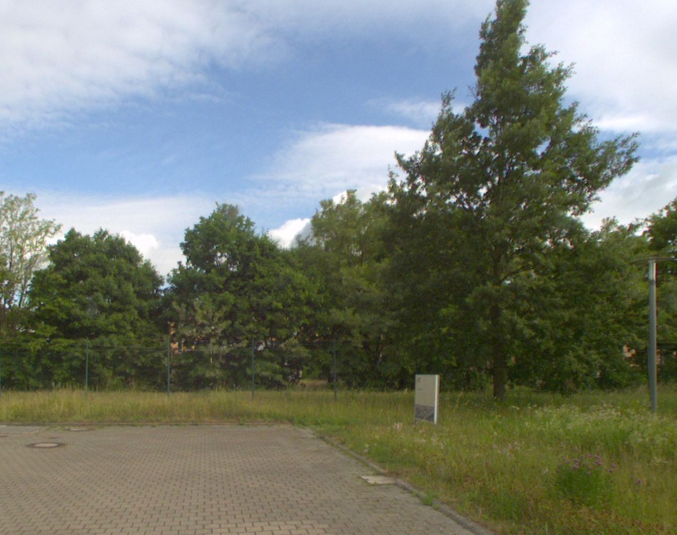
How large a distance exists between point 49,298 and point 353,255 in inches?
705

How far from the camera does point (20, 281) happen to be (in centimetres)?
2910

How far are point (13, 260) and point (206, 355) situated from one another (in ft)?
39.8

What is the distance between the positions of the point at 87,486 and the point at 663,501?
21.2 ft

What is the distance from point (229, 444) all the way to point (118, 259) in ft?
82.1

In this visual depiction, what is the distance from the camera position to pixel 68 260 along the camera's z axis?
3168cm

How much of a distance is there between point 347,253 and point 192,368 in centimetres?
1411

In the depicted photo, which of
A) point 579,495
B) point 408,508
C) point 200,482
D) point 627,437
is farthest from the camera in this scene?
point 627,437

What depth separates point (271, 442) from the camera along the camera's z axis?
11106 mm

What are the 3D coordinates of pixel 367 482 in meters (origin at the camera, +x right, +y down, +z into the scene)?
(0.35, 2.73, 7.31)

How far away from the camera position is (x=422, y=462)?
804cm

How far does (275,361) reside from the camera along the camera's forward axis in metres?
35.3

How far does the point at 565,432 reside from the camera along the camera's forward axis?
1035 cm

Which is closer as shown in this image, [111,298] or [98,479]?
[98,479]

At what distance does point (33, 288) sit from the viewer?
3238 centimetres

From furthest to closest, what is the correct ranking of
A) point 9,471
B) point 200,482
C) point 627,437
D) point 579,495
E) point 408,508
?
1. point 627,437
2. point 9,471
3. point 200,482
4. point 408,508
5. point 579,495

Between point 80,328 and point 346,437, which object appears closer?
point 346,437

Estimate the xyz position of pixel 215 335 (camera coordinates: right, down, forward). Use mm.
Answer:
(-7087, 3723, 31709)

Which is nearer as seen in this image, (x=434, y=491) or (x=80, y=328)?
(x=434, y=491)

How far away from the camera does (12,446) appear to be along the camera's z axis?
9.87 m

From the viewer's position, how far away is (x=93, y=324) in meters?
29.7

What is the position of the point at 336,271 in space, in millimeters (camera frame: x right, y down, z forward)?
(-418, 293, 34958)

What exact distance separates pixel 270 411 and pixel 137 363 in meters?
19.1
